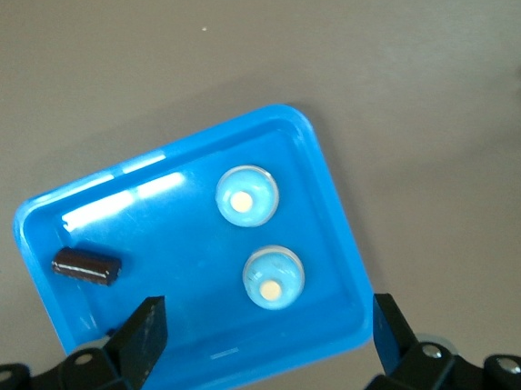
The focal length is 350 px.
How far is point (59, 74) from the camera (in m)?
0.375
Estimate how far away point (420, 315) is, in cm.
38.6
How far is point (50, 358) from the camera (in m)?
0.407
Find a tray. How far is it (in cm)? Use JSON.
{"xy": [146, 212], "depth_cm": 38.4}
